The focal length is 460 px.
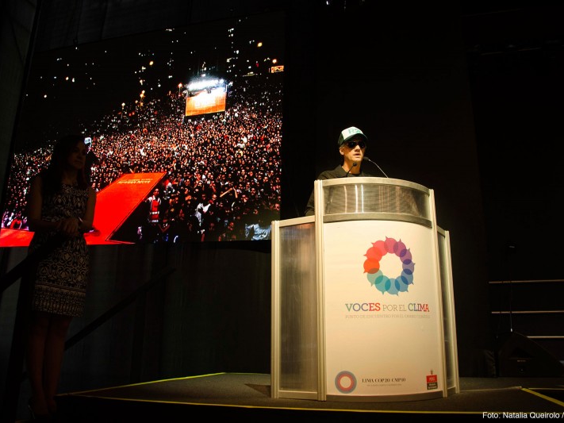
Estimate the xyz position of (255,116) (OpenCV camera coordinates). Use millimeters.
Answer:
(-243, -885, 4247)

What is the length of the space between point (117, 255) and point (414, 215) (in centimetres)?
293

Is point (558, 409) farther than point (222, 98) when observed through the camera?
No

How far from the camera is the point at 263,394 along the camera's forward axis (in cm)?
219

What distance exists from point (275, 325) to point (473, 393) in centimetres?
101

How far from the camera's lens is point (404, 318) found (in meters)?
1.93

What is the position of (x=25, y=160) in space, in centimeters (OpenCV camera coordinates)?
(-265, -53, 470)

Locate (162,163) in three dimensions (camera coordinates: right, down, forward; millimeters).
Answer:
(-1137, -460, 4325)

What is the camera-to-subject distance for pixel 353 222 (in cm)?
202

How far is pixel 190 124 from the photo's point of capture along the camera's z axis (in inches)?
173

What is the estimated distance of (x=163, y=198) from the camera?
419 cm

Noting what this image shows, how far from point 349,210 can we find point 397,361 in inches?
26.2

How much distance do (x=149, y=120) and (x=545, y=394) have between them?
3.86 metres

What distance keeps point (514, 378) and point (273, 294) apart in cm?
216

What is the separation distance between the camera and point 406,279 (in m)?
1.97

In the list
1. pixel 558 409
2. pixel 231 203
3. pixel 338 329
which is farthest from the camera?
pixel 231 203

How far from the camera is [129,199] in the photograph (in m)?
4.24

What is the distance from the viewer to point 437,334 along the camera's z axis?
205 centimetres

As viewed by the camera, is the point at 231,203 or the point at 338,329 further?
the point at 231,203

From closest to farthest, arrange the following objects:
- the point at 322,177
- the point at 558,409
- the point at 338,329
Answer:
1. the point at 558,409
2. the point at 338,329
3. the point at 322,177

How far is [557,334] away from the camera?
15.3 ft

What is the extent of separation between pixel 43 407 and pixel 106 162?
2.87 metres

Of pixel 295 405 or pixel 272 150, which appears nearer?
pixel 295 405
